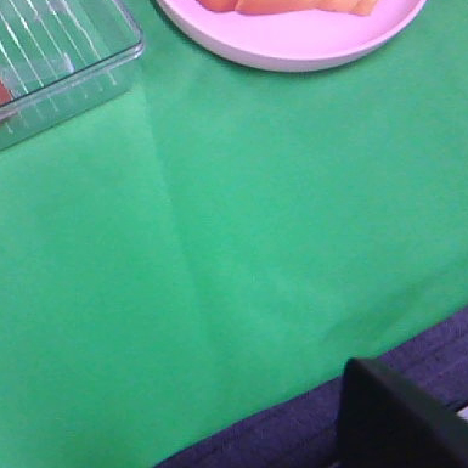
The orange crust near 254,5: still ahead of the fingertips after they advance 0.44 m in the direction they face? -> No
the move, not forward, that aims the claw at the orange crust near 254,5? -> Right by 0.077 m, then up by 0.081 m
how far forward along the gripper's axis is the plate near 308,39 relative to the finger tips -> Approx. 0.342 m
